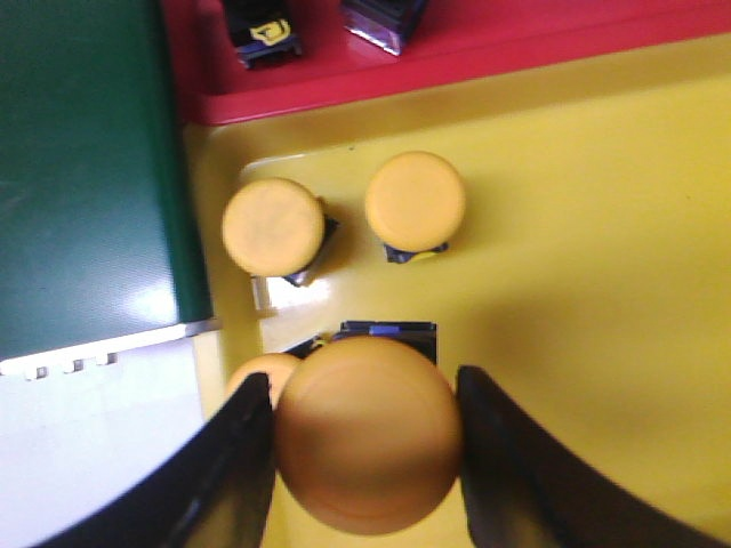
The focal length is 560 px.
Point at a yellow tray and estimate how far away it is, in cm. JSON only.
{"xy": [579, 284], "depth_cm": 28.3}
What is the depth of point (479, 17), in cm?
29.2
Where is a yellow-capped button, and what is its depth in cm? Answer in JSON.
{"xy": [369, 427], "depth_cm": 9.9}
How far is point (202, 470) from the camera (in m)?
0.078
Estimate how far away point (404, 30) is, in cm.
27.3
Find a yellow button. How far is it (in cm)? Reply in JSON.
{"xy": [415, 196], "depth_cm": 21.2}
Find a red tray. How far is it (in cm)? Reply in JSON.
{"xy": [465, 39], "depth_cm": 29.0}
